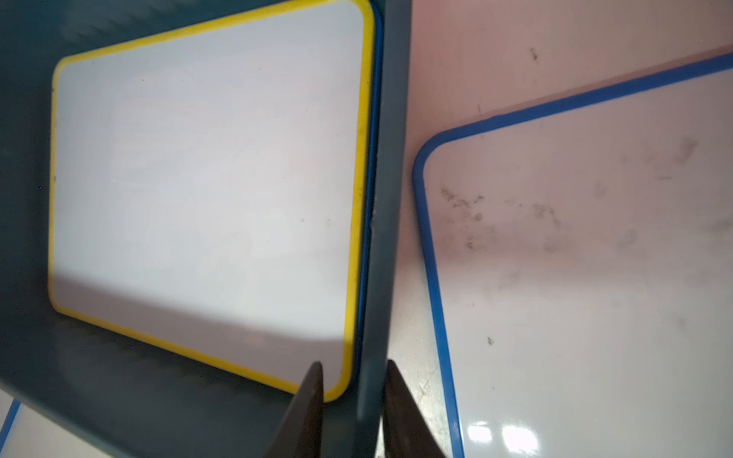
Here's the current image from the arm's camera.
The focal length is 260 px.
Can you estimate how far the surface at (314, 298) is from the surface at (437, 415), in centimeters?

around 9.7 cm

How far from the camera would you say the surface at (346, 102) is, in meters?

around 0.137 m

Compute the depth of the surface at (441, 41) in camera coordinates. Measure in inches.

around 5.8 in

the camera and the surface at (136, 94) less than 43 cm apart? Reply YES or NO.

YES

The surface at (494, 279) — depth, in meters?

around 0.140 m

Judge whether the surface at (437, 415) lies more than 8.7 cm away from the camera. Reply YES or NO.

YES

